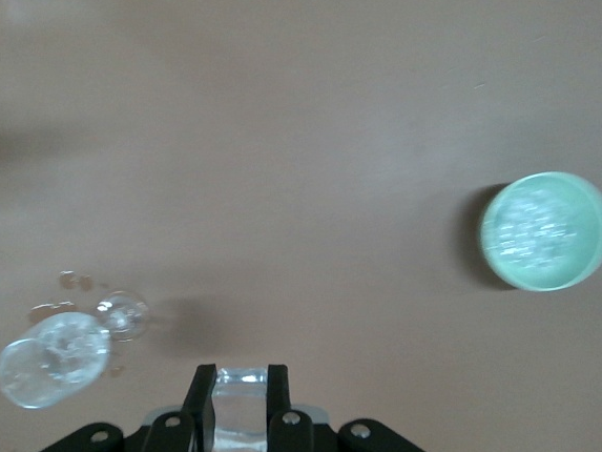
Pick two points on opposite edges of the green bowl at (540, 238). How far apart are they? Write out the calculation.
Physical span: about 13.6 cm
Edge pixels: (540, 173), (540, 290)
Span in the image = 290 - 173 = 117 px
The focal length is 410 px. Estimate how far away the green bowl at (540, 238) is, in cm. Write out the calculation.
Distance from the camera = focal length * physical span / span in the image = 410 * 13.6 / 117 = 47.7 cm
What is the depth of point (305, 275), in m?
0.533
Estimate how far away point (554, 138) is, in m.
0.504
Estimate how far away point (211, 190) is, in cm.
53.2
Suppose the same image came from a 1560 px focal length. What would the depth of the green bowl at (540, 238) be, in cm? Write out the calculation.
Distance from the camera = focal length * physical span / span in the image = 1560 * 13.6 / 117 = 181.3 cm
